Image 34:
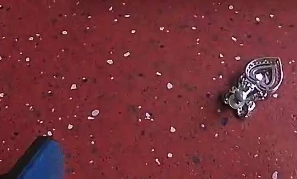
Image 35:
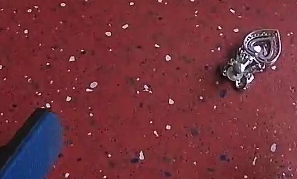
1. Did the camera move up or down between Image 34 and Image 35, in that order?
down
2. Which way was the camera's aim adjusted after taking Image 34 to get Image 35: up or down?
down
